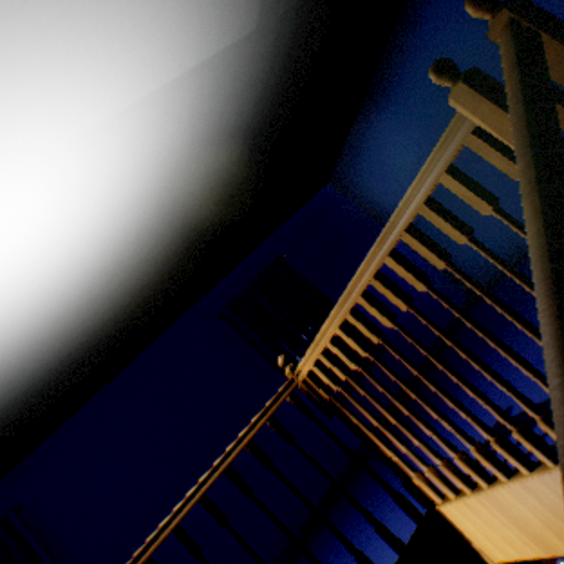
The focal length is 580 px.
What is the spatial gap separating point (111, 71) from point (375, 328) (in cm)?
231

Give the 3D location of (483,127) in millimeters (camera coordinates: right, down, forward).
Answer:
(550, -427, 1527)

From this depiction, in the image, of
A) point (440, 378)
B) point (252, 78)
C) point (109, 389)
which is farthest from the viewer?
point (109, 389)

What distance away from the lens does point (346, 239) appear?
10.1m

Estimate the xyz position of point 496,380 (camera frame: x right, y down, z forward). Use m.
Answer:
(0.83, 0.36, 2.34)

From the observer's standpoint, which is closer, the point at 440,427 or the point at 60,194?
the point at 60,194

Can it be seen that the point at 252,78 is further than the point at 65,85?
Yes

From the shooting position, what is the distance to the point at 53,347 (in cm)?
601

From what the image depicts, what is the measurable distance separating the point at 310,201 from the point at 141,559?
773cm

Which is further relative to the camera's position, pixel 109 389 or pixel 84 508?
pixel 109 389

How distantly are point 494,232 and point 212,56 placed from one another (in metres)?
5.76

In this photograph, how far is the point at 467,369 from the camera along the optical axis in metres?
6.10

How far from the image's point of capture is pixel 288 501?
26.9 ft

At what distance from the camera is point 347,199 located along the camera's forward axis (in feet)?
34.2

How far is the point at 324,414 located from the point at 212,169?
4.24 m

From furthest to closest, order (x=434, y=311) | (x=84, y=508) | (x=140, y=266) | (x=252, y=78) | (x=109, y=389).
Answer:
(x=434, y=311) → (x=109, y=389) → (x=84, y=508) → (x=140, y=266) → (x=252, y=78)

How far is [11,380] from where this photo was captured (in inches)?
228

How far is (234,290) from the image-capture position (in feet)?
30.5

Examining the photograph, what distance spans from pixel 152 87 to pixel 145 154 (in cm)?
74

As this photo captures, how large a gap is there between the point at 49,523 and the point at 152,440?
4.78 ft

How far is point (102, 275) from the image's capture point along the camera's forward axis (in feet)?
18.6

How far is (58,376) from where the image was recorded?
6.70m

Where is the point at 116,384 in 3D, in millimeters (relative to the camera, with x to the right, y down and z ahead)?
(-2291, 1325, 8394)
